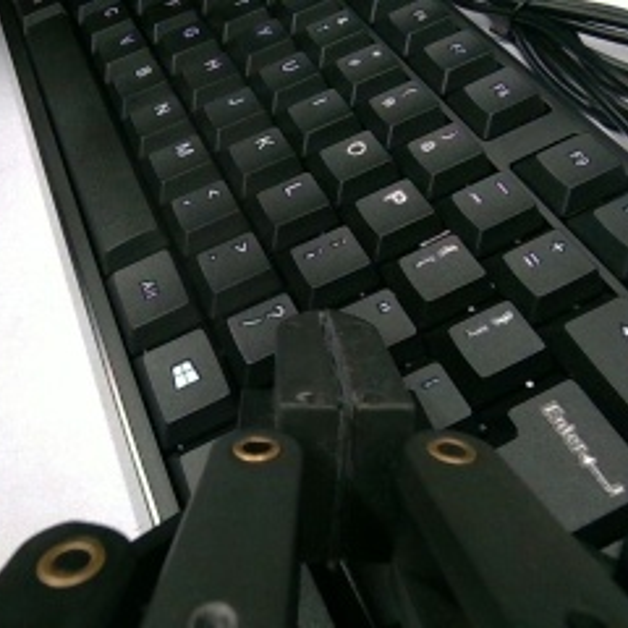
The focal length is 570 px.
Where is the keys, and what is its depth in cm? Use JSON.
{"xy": [338, 184], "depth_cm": 13.5}
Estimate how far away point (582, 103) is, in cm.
16.1
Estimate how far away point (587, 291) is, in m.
0.113
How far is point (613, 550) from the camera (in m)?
0.092
